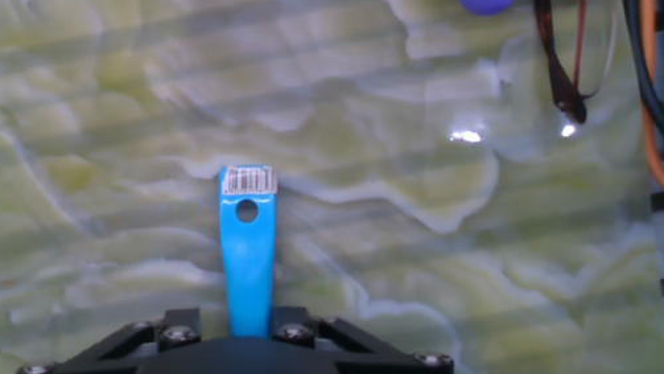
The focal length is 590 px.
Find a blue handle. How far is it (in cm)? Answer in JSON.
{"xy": [248, 181], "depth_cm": 25.6}
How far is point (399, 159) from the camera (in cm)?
26.8
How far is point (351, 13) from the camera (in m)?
0.26
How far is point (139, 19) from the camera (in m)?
0.26
